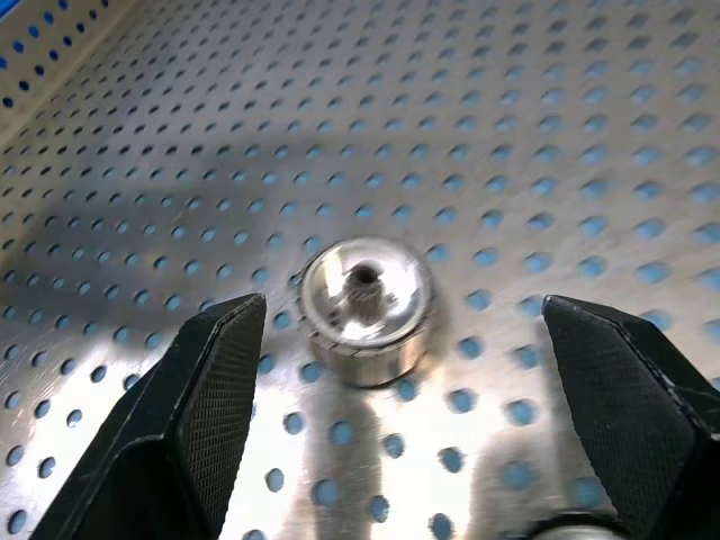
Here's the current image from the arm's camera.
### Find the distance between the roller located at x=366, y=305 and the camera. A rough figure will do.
11 cm

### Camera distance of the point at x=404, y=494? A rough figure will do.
11 cm

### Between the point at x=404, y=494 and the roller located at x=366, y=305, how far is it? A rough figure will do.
5 cm

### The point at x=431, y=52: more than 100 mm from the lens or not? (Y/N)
Y

